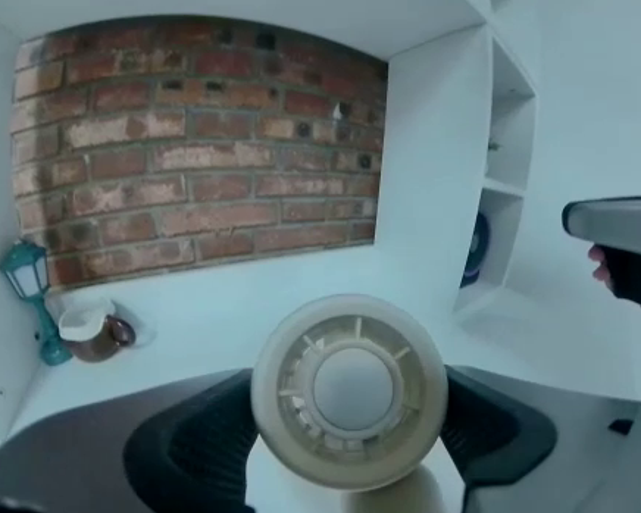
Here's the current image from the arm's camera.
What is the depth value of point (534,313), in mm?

379mm

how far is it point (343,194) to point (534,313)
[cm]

56.8cm

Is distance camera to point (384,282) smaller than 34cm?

no

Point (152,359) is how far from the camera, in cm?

29.0cm

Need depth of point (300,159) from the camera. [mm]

488mm

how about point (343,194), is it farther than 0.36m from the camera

yes

